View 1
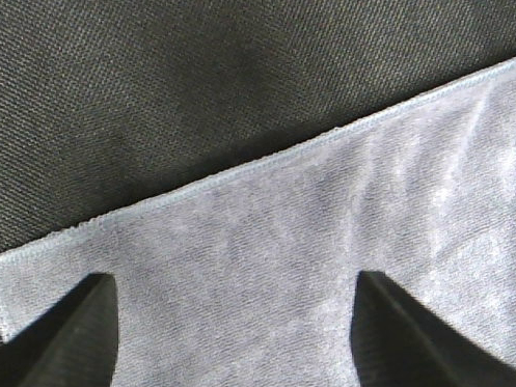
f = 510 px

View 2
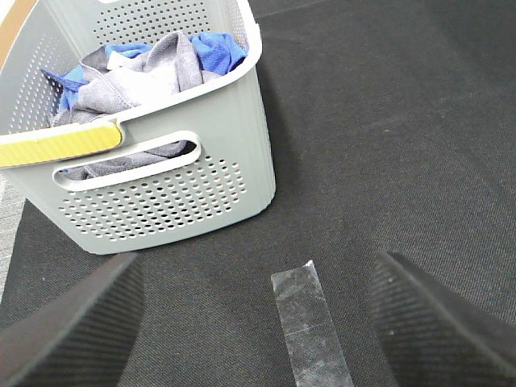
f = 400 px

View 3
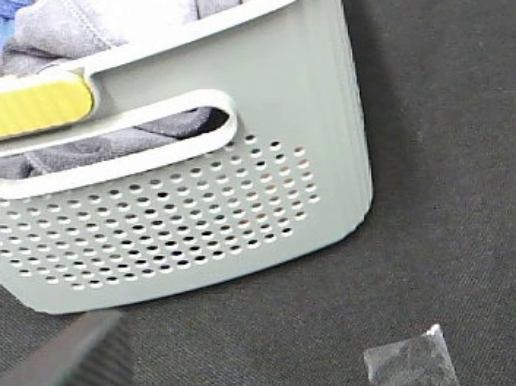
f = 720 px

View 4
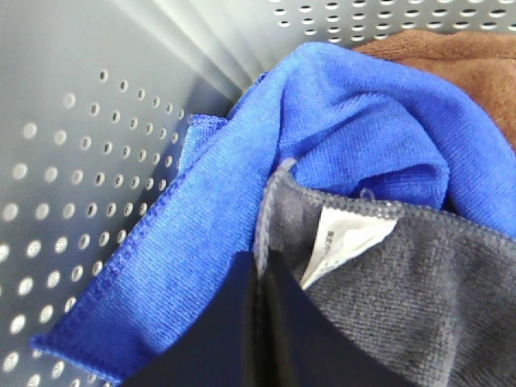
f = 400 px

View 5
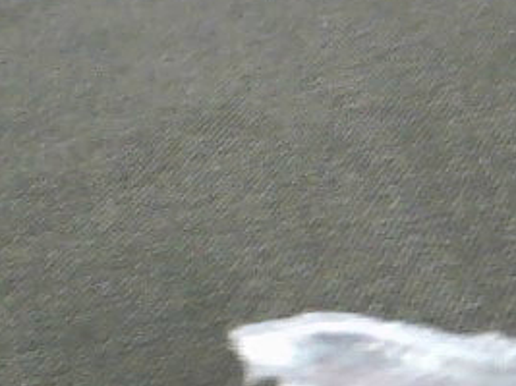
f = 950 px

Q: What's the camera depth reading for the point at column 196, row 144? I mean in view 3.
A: 34.3 cm, roughly.
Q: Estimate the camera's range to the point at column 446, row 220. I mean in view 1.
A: It's roughly 23.7 cm from the lens.
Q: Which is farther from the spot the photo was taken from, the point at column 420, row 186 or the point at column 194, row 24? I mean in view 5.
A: The point at column 194, row 24 is the farther one.
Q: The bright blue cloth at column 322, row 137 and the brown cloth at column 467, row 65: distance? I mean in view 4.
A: Looks like 7.4 cm.
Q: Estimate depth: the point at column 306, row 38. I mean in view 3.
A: 31.7 cm, roughly.
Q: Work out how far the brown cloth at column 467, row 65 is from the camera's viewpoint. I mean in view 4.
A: The camera is 16.6 cm from the brown cloth at column 467, row 65.
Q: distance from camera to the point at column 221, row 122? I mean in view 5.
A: Approximately 30.5 cm.
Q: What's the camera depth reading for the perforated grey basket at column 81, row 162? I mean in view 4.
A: Close to 11.4 cm.
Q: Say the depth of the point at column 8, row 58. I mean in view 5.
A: Looks like 34.1 cm.
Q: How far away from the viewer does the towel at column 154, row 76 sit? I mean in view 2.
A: Around 44.8 cm.
